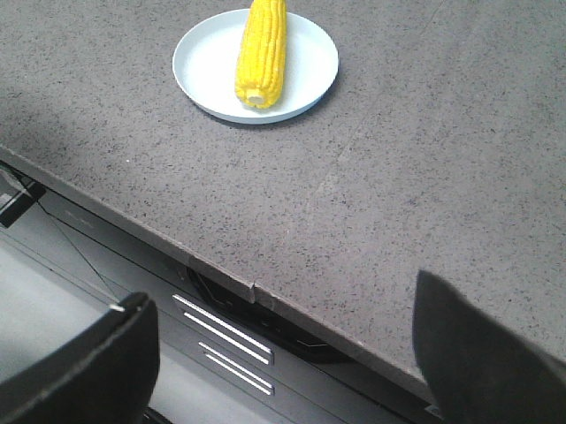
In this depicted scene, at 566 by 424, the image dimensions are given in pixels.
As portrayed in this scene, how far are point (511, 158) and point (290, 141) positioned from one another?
22.1 centimetres

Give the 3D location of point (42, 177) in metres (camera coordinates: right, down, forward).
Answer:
(-0.236, -0.024, 0.436)

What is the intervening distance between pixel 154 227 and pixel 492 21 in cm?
49.0

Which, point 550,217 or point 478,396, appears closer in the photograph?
point 478,396

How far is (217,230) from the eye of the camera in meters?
0.39

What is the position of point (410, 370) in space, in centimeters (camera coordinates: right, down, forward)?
(9.6, 12.5, 32.3)

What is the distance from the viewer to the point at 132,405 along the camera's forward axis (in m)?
0.10

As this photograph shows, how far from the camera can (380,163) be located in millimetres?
432

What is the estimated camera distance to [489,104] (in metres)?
0.48

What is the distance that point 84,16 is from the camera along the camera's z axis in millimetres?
556

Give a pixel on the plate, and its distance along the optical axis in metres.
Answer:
(207, 67), 0.501 metres

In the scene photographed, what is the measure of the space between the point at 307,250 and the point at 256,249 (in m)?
0.04

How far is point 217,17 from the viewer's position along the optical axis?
0.53 m

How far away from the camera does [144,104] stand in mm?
473

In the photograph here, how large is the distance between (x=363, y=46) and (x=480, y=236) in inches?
10.76

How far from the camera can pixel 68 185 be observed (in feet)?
1.36

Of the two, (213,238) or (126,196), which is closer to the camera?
(213,238)
